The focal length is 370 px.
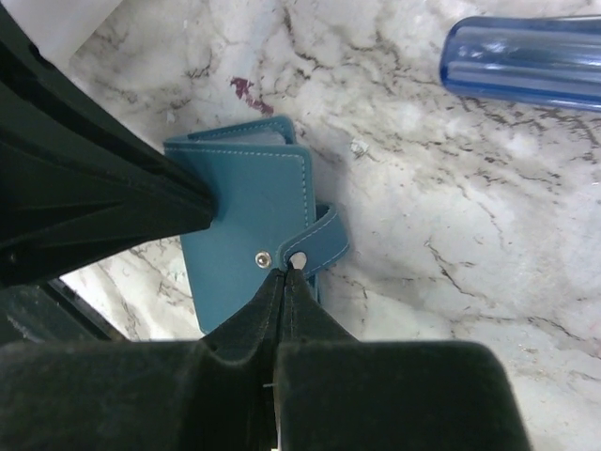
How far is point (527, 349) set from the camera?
0.15m

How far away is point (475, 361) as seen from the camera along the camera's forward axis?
32 mm

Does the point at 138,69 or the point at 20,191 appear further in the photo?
the point at 138,69

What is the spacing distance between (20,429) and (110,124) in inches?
5.04

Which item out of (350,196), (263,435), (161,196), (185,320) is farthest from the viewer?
(185,320)

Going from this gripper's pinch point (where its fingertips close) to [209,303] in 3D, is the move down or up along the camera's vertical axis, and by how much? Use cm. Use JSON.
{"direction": "down", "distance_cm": 2.1}

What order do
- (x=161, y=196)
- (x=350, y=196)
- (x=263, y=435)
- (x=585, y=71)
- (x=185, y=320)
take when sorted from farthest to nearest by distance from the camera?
(x=185, y=320)
(x=350, y=196)
(x=161, y=196)
(x=585, y=71)
(x=263, y=435)

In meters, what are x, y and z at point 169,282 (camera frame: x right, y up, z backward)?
(-0.085, -0.034, -0.232)

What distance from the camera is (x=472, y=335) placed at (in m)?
0.16

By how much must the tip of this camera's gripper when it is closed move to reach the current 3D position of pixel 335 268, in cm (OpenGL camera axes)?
(2.1, 0.0, -2.8)

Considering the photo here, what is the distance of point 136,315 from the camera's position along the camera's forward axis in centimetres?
26.0

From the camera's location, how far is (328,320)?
90 mm

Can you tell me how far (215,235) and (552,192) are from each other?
0.14 meters

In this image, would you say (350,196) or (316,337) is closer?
(316,337)

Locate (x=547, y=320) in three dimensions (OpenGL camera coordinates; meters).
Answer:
(0.097, -0.037, -0.144)

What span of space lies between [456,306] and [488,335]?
1.8 centimetres

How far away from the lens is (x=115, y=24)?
0.18m

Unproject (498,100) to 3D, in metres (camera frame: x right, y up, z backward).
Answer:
(0.068, 0.045, -0.127)

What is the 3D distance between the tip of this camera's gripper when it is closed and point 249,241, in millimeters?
30

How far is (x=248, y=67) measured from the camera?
162mm

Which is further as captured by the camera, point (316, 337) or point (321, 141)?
point (321, 141)

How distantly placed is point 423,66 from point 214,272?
131 millimetres

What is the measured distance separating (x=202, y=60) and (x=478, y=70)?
12.0 centimetres

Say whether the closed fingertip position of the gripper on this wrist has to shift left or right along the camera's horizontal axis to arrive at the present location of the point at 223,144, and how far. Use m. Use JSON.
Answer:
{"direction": "left", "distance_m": 0.028}

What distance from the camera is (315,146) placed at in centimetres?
16.1

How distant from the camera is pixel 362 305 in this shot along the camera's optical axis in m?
0.18

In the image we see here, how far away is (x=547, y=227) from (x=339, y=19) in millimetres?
110
